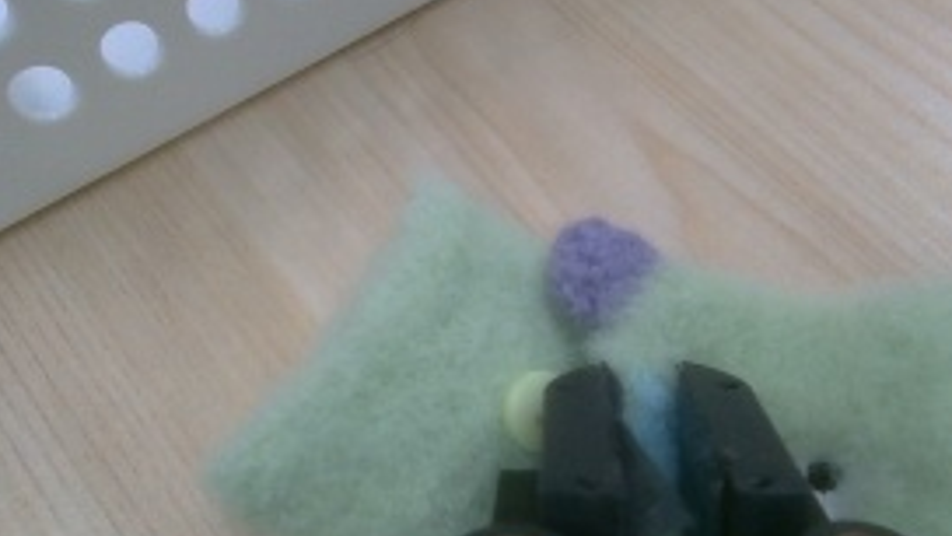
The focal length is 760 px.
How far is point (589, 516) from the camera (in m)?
0.073
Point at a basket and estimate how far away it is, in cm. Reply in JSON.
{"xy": [36, 117], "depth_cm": 11.9}
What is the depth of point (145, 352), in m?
0.126
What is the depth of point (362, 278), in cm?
13.0
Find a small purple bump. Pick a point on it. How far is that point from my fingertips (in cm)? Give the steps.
Where the fingertips would meet: pixel (629, 422), depth ~ 11.2 cm
Small purple bump: pixel (603, 268), depth ~ 10.5 cm
Forward = object depth - fingertip depth = 10.5 - 11.2 = -0.7 cm
Right of the fingertips ~ -0.4 cm
Down from the fingertips ~ -2.2 cm
Straight-line distance = sqrt(forward**2 + right**2 + down**2) = sqrt((-0.7)**2 + (-0.4)**2 + (-2.2)**2) = 2.3 cm
